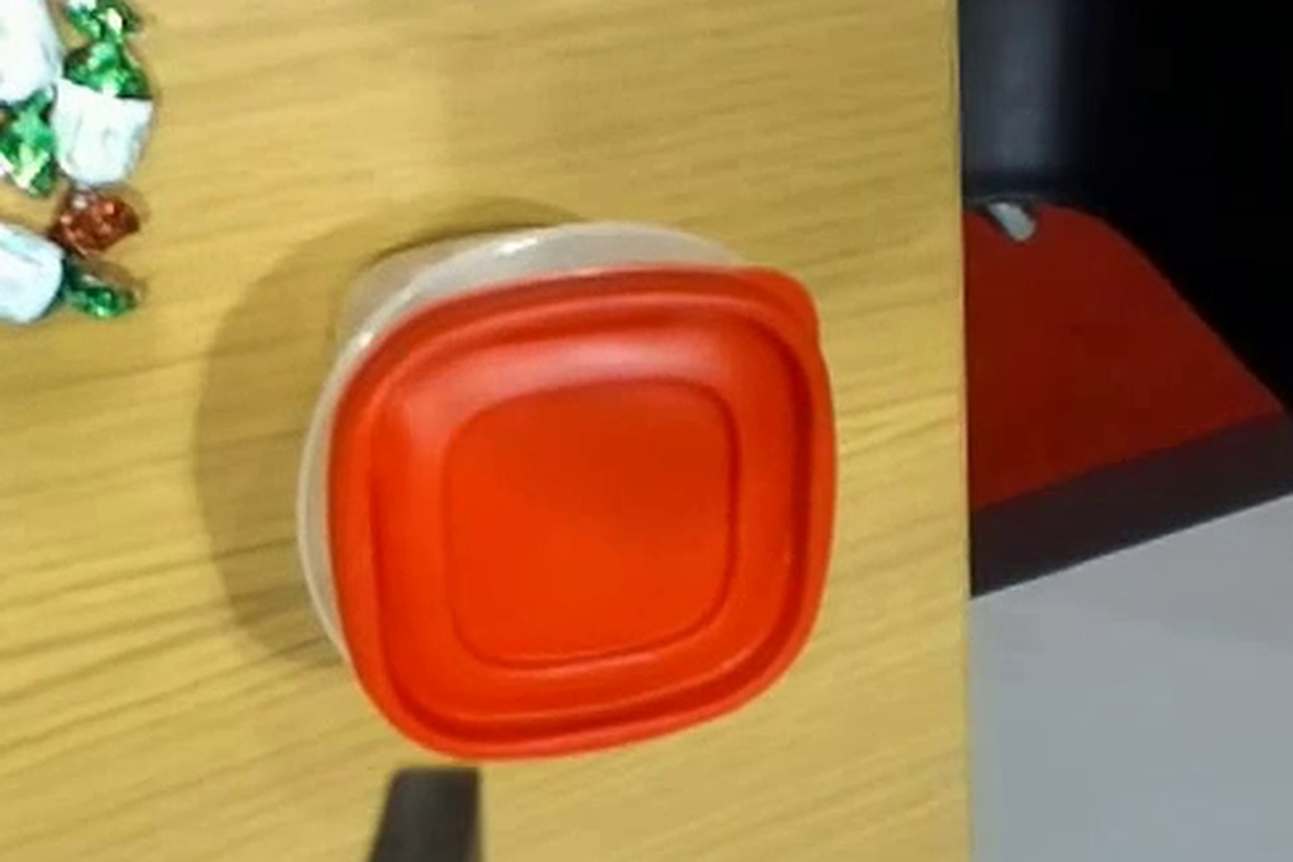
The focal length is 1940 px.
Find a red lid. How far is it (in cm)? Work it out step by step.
Position in the image: (580, 437)
Edges: (332, 542), (834, 481)
Apparent span = sqrt((834 - 332)^2 + (542 - 481)^2) = 506 px
Real span: about 11.4 cm
Distance = focal length * real span / apparent span = 1940 * 11.4 / 506 = 43.7 cm
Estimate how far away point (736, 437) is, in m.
0.433
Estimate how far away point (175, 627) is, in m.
0.494
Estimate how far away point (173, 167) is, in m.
0.436
